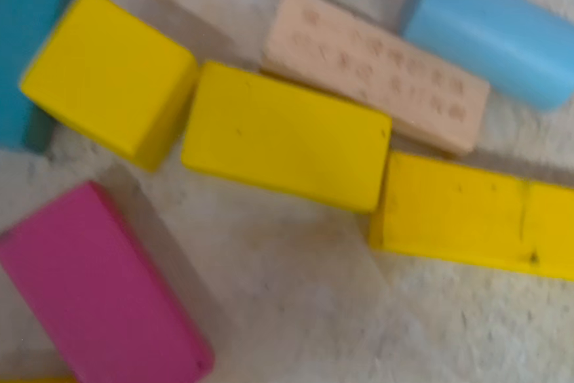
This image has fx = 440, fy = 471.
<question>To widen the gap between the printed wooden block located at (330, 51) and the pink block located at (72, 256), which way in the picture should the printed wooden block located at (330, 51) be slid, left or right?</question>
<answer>Right</answer>
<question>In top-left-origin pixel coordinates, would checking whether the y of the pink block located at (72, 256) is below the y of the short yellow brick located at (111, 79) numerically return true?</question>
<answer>No</answer>
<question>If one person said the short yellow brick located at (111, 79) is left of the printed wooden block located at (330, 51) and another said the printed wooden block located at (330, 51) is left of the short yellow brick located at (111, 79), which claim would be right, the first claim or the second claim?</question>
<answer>The first claim</answer>
